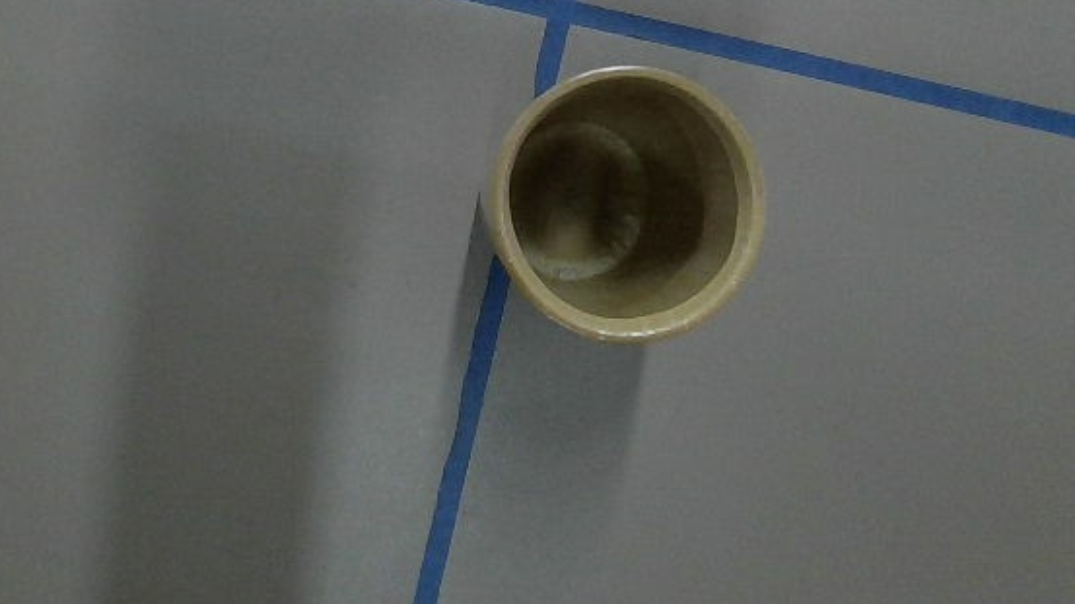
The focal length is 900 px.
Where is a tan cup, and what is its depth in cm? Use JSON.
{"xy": [623, 201], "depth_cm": 38.5}
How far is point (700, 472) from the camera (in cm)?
39.0
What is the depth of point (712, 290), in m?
0.304
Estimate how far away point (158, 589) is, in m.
0.390
